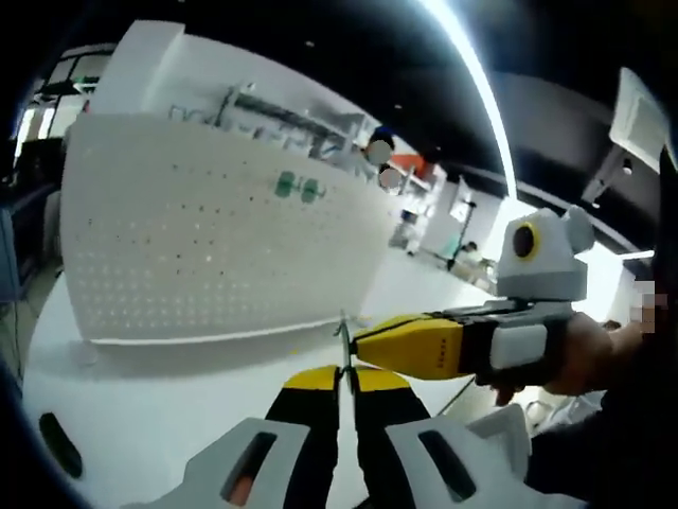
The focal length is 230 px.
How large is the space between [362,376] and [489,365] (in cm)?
6.2

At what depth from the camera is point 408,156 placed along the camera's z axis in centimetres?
402.7

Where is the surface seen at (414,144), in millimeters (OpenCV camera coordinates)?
(1433, -2258, 3902)

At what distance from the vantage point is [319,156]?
9.709 ft

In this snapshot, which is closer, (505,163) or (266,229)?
(266,229)

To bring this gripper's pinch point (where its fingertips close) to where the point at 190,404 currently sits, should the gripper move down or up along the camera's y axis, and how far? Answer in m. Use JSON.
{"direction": "down", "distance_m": 0.164}

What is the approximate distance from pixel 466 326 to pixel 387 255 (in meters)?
1.64

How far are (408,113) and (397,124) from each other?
428 mm

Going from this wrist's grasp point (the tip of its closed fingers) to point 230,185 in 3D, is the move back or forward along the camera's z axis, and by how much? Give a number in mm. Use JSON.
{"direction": "forward", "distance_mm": 160}

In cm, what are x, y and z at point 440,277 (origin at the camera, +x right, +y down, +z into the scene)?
(74.1, 14.0, 159.5)

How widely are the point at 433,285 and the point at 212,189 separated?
4.285ft

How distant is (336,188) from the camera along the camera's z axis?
41.4 centimetres

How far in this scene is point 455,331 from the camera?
0.283 ft

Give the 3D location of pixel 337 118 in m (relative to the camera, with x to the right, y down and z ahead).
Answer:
(-0.075, -2.081, 2.881)

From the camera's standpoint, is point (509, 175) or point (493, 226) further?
point (493, 226)

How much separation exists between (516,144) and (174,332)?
405.5cm

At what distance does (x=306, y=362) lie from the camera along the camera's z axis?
0.42 m

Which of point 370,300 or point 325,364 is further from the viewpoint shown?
point 370,300

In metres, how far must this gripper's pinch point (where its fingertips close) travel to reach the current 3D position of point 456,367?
0.07

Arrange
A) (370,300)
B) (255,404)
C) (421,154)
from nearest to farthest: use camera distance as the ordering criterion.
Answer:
1. (255,404)
2. (370,300)
3. (421,154)

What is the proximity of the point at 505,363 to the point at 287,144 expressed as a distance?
237.2 centimetres

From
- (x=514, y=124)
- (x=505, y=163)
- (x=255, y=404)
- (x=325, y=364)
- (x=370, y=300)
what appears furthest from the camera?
(x=505, y=163)

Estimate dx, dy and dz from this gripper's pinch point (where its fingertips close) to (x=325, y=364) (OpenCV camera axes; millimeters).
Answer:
(-32, 168, 308)

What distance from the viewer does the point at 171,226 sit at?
0.25m

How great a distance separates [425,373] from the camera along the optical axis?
87 millimetres

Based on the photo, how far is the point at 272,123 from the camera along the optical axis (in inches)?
92.22

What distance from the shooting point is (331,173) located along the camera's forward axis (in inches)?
15.38
